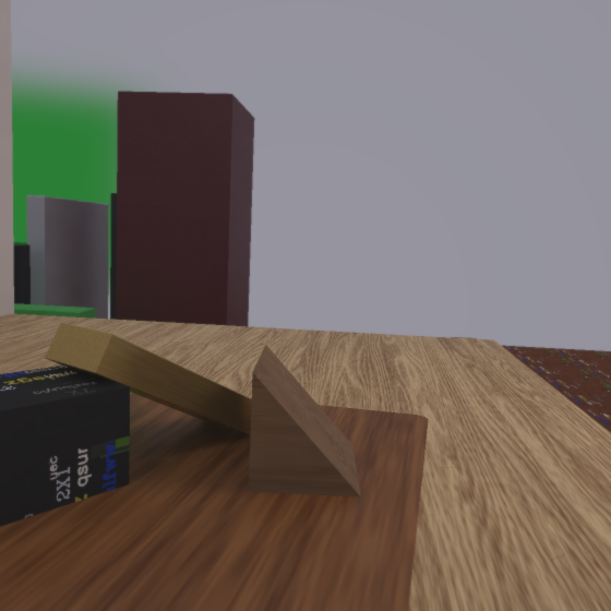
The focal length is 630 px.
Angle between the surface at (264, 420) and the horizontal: 90°
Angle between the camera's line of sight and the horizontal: 6°
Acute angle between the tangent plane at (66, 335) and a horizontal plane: 63°
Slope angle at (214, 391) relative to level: 90°
